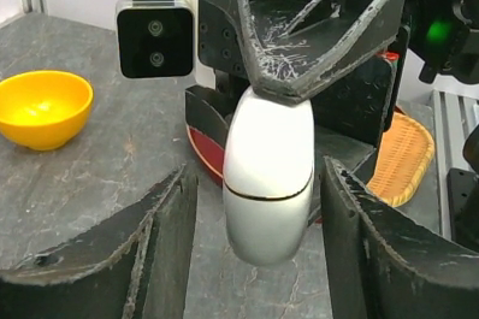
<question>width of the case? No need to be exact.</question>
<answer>My estimate is 2 centimetres.</answer>
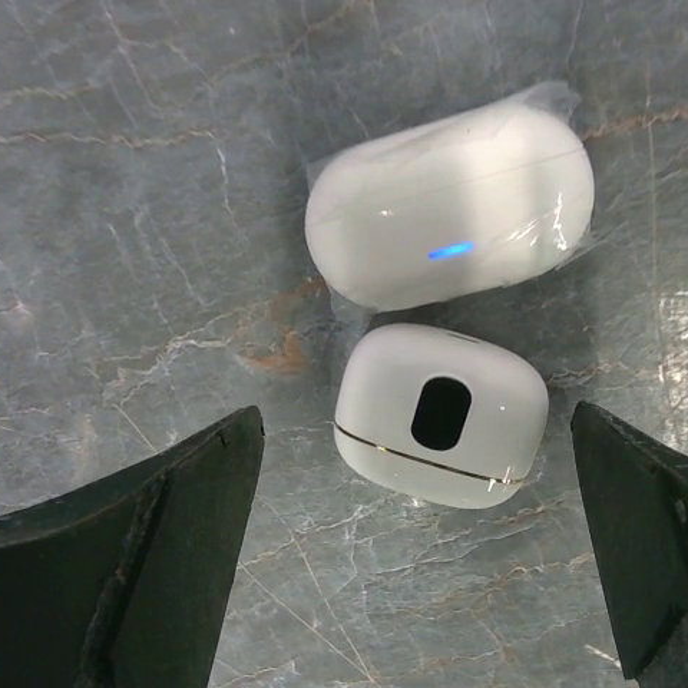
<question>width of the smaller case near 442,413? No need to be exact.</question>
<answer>My estimate is 5 centimetres.</answer>
